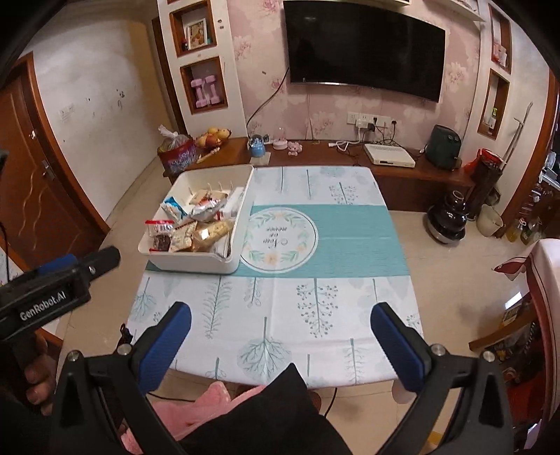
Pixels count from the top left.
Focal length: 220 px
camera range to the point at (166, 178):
202 centimeters
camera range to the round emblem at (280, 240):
51 centimeters
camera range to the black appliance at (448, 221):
113 centimeters
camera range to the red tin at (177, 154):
105 centimeters
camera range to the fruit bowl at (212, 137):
118 centimeters
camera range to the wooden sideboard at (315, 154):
133 centimeters
